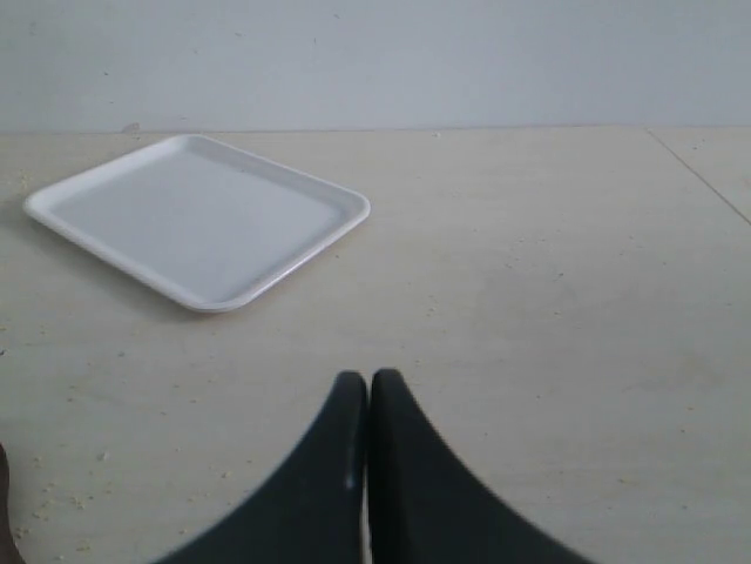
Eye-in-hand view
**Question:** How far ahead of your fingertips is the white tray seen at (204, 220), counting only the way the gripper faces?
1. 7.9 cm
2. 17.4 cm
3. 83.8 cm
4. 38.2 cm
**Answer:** 4

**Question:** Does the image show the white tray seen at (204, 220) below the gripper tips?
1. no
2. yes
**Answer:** 1

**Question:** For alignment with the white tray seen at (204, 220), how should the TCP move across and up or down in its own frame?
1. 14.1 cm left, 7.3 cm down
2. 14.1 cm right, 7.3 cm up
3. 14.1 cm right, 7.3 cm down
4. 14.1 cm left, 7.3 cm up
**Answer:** 1

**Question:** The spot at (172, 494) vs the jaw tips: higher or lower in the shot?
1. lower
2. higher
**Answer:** 1

